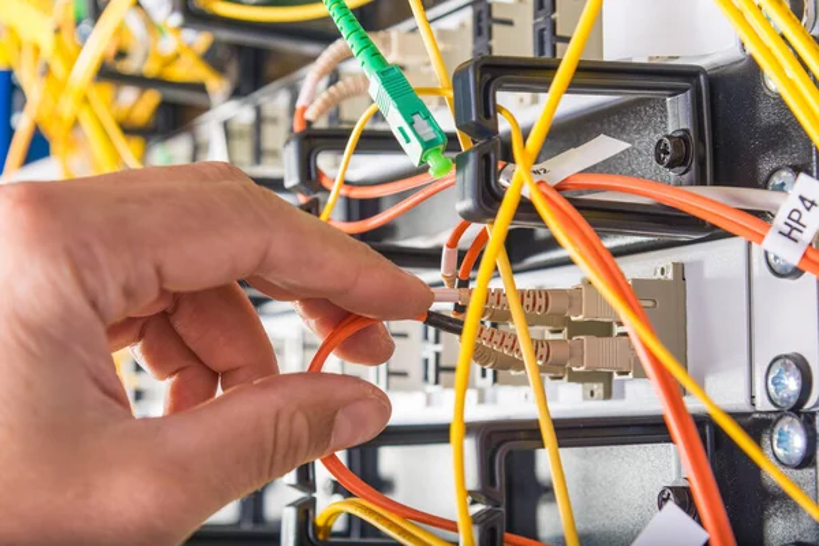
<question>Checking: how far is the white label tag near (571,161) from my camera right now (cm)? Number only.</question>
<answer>34.7</answer>
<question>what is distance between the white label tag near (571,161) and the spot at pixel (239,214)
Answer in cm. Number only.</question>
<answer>7.8</answer>
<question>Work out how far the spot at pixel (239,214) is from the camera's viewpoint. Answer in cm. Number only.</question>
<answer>33.9</answer>
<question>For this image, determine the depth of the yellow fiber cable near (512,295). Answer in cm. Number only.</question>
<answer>35.6</answer>
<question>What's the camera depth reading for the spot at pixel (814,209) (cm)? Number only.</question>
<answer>32.2</answer>
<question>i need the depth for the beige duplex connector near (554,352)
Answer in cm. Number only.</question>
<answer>39.0</answer>
